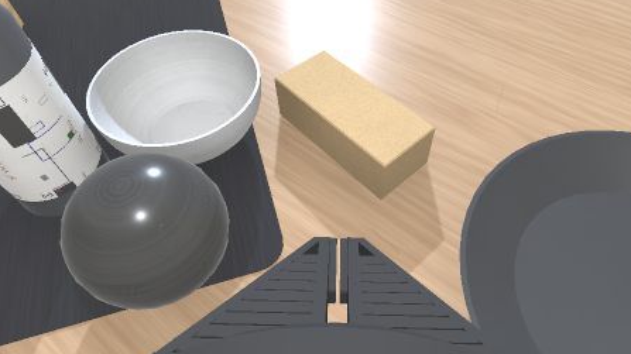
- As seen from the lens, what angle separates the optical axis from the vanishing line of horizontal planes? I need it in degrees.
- 54 degrees.
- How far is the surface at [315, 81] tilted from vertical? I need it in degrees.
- 90 degrees.
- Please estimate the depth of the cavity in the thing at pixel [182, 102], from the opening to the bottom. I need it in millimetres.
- 37 mm.
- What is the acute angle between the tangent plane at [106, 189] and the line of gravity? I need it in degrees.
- 81 degrees.
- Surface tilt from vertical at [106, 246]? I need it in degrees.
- 52 degrees.
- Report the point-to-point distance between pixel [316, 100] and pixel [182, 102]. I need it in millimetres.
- 93 mm.
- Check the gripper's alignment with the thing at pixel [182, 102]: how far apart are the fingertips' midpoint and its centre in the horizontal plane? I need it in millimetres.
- 149 mm.
